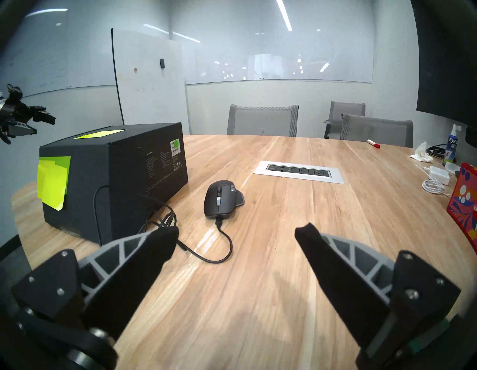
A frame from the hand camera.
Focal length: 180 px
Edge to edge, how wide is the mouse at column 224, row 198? Somewhere near 7.8 cm.
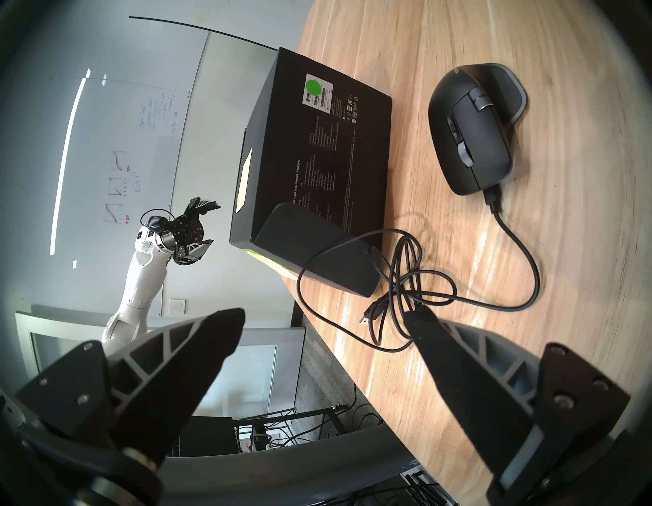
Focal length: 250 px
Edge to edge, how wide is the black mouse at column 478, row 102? Somewhere near 6.3 cm.
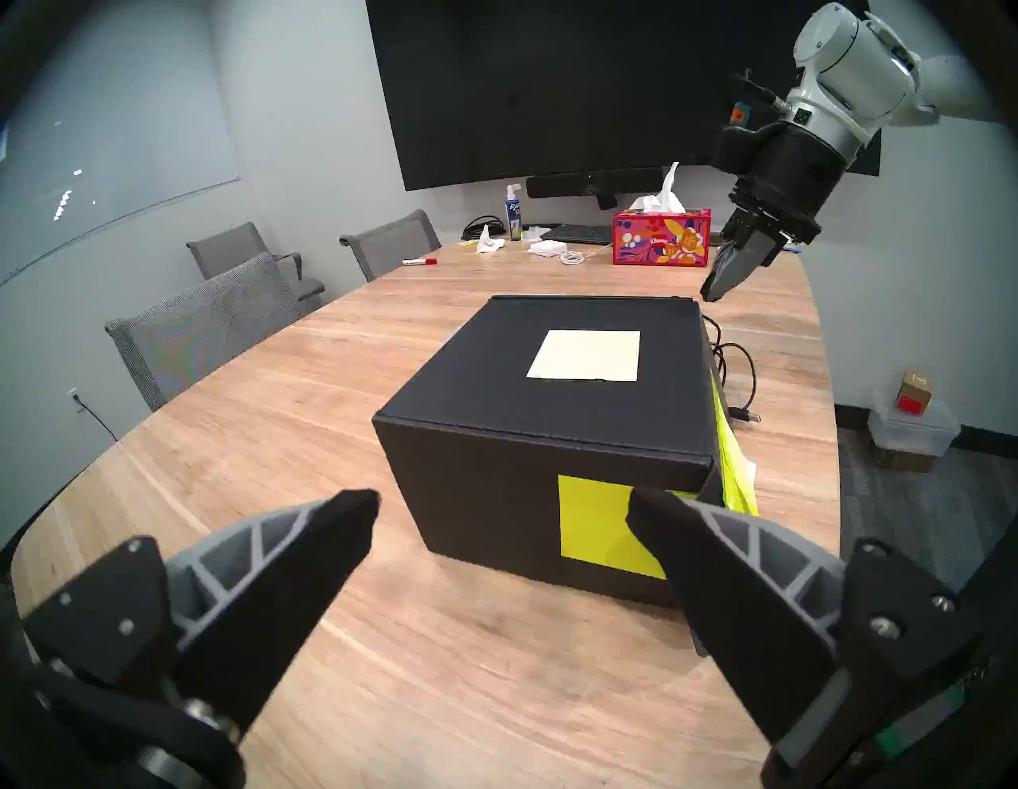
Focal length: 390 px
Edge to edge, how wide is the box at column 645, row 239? Somewhere near 12.0 cm.
